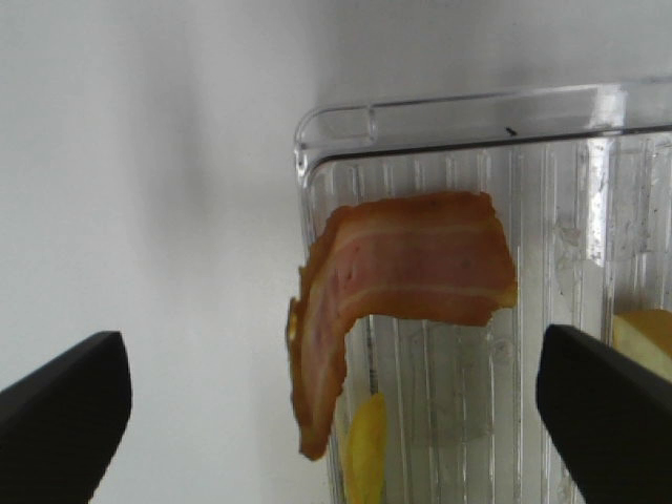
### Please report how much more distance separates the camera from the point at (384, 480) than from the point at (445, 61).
approx. 3.7 centimeters

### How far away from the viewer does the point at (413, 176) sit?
approx. 18.5 centimeters

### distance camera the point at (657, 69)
approx. 17.8 centimeters

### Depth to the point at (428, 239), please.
approx. 18.6 centimeters

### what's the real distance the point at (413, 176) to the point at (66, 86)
approx. 12.2 centimeters

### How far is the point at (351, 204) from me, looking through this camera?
approx. 18.6 centimeters

